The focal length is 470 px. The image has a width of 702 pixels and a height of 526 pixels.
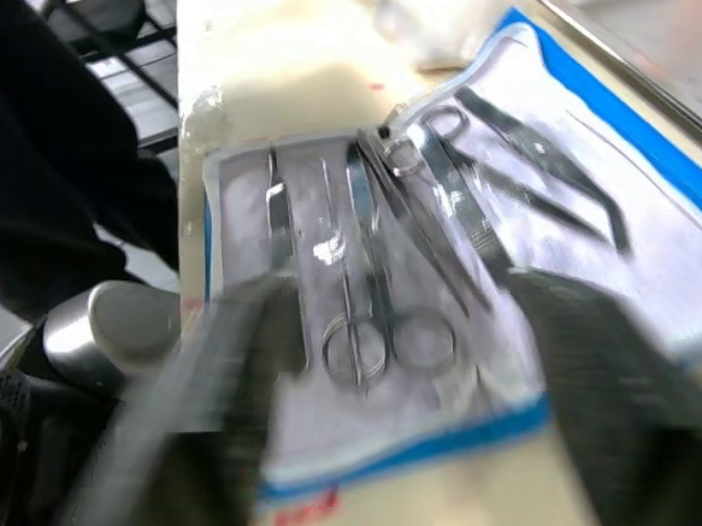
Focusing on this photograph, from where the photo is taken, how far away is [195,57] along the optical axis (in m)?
0.359

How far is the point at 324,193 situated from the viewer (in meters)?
0.198

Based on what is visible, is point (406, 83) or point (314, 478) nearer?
point (314, 478)

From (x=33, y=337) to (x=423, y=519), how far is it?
330mm

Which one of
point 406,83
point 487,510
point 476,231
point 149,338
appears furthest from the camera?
point 149,338

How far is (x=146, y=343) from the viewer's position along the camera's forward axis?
357 mm

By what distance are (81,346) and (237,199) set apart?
0.203m

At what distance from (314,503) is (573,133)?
15.0cm

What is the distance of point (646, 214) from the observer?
147 millimetres

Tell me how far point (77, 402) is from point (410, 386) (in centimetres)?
24.5

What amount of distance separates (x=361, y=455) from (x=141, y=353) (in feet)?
0.848

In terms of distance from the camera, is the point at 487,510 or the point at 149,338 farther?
the point at 149,338

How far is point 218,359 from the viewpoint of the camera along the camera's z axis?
6.6 centimetres

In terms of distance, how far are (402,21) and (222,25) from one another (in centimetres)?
19.4

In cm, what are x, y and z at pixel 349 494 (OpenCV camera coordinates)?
(0.0, 6.7, 13.8)

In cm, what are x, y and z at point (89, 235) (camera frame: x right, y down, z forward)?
(-43.2, -4.6, 78.1)

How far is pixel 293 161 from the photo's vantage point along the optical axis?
0.218 metres

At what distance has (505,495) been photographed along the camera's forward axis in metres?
0.132

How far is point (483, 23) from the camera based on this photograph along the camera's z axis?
0.251 meters

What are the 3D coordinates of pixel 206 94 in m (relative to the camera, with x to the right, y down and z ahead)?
(-0.098, -0.114, 0.317)

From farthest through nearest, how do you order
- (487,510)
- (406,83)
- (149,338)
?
(149,338) > (406,83) > (487,510)

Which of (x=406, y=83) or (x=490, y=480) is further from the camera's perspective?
(x=406, y=83)

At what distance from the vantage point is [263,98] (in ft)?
0.982
